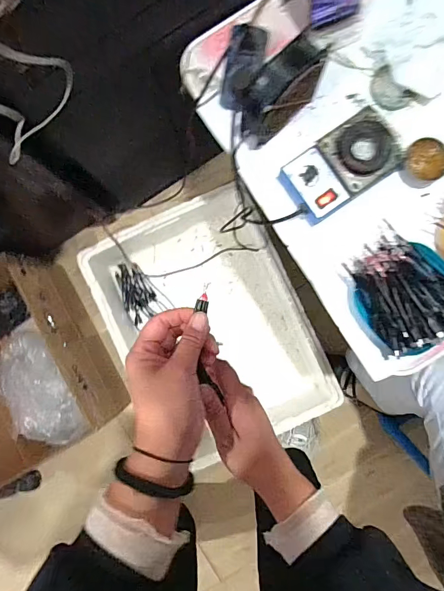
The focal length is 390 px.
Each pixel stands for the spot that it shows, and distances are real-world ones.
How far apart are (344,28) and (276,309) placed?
0.647 m

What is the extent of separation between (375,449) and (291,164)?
80.7cm

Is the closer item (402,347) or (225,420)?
(225,420)

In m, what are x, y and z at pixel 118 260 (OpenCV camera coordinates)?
(-0.284, -0.095, 1.076)

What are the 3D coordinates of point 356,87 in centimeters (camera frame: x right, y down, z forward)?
(19.7, -30.5, 57.6)

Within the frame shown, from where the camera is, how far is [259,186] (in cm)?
58.4

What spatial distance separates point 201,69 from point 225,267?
54.5 centimetres

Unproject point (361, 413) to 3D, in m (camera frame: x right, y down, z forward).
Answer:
(0.365, 0.310, 1.033)

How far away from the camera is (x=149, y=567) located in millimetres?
297

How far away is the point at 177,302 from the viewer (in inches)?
41.71

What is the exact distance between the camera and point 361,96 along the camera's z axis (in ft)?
1.882

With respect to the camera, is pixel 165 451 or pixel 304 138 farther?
pixel 304 138

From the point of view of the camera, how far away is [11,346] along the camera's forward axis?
39.32 inches

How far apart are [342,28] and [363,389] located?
77.4 cm

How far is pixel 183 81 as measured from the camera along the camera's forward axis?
23.39 inches

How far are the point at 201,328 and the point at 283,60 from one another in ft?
1.149

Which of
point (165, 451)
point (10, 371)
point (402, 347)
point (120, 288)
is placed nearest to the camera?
point (165, 451)

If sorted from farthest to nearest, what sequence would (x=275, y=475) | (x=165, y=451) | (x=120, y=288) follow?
(x=120, y=288), (x=275, y=475), (x=165, y=451)

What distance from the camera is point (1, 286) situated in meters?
0.988

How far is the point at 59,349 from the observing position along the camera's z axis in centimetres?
86.5

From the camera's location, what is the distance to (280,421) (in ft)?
2.995

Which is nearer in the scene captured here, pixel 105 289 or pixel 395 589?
pixel 395 589

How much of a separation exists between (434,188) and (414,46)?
0.201 metres
